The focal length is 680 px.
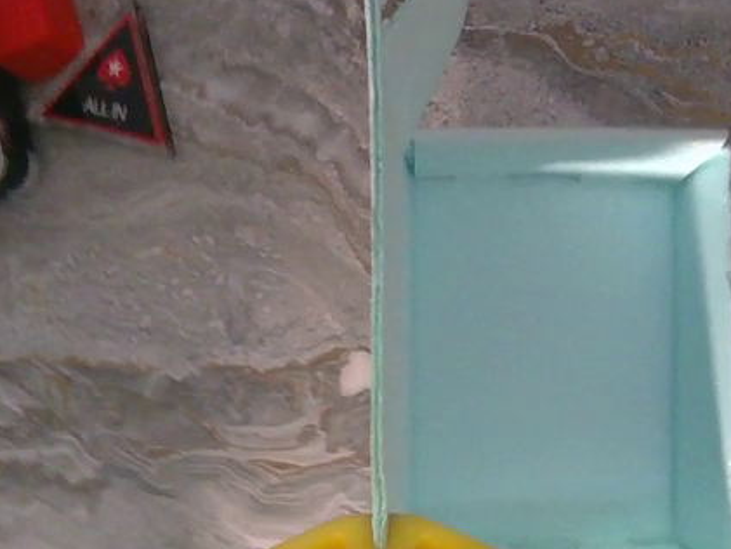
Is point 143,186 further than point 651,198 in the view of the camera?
Yes

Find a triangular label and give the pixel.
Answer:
(113, 91)

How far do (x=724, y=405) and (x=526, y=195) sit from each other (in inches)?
3.88

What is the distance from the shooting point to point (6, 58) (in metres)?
0.279

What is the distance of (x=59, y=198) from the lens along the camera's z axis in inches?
11.85

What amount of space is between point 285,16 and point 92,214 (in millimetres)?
119

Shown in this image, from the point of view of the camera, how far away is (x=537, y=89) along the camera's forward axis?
268mm

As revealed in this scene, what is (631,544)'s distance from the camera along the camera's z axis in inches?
9.65

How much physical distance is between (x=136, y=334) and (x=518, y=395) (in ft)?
0.529

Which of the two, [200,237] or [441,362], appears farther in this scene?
[200,237]

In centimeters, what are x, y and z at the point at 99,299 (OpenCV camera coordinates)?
(-11.5, 1.1, 29.5)

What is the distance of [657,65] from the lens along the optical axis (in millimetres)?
260

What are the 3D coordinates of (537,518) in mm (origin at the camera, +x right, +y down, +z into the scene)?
(64, 91, 249)

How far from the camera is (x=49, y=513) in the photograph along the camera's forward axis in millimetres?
295

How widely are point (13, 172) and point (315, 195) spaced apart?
0.122m

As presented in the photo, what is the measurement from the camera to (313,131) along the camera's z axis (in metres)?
0.283

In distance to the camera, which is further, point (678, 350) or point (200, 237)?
point (200, 237)

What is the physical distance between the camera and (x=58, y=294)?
29.9cm
